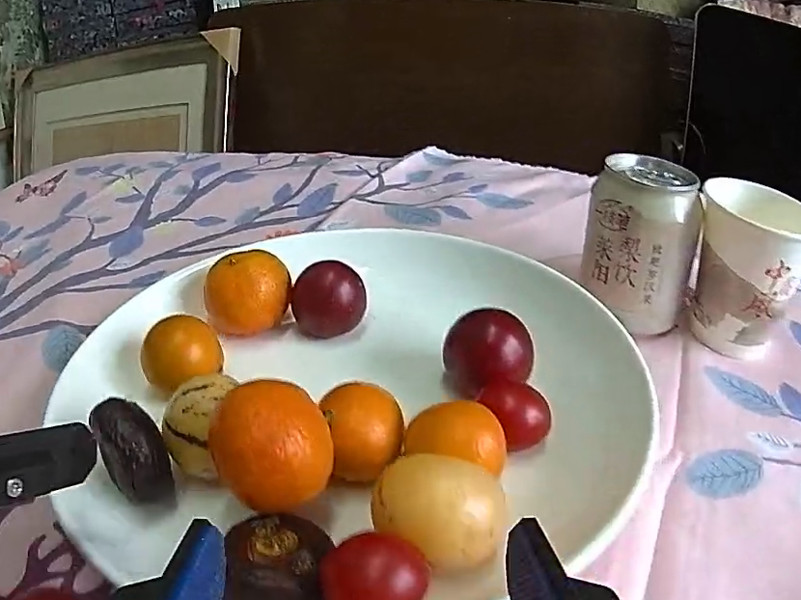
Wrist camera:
Prompt: If the robot grabbed the smooth orange seen at 462,430 when it meant to grab the paper cup, did it err to the right or left?
Response: left

Prompt: For someone facing the lens head-on, which arm, left or right, would have to reach across their body to touch the paper cup?
Response: right

Prompt: Which vertical rule-of-thirds line is the biggest orange seen at 269,439 nearer to: right or left?
Response: left

Prompt: Split the photo with one vertical cut so the smooth orange seen at 462,430 and the biggest orange seen at 269,439 land in different parts: is the biggest orange seen at 269,439 in the right or left part?
Response: left

